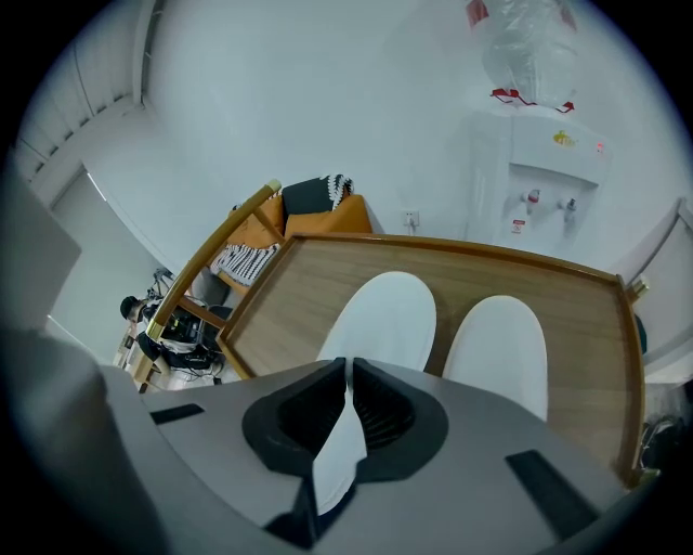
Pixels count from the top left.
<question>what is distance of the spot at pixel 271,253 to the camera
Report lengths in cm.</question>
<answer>About 102.4 centimetres.</answer>
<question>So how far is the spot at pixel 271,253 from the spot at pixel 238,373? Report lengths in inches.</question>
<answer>Best guess: 37.4 inches.</answer>
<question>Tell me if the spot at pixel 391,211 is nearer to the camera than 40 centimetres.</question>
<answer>no</answer>
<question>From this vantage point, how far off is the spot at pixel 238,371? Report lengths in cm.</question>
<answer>The depth is 20.3 centimetres.</answer>
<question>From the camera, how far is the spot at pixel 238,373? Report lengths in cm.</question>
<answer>About 20.0 centimetres.</answer>
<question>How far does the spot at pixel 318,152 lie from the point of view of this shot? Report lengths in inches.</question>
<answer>The depth is 27.7 inches.</answer>
